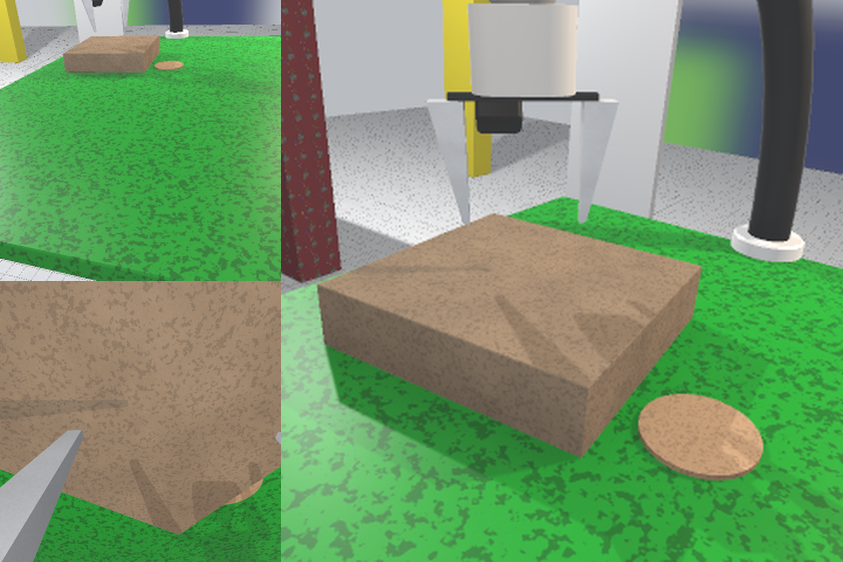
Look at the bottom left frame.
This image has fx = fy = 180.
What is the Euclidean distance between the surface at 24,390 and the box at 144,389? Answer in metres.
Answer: It's about 0.077 metres.
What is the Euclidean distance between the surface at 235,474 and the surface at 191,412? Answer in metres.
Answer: It's about 0.083 metres.
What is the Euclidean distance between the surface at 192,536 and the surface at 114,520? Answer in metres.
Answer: It's about 0.150 metres.
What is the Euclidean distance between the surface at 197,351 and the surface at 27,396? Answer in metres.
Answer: It's about 0.110 metres.
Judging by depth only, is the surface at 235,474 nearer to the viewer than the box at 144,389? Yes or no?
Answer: no
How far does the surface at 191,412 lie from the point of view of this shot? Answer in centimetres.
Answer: 12.8 centimetres from the camera.
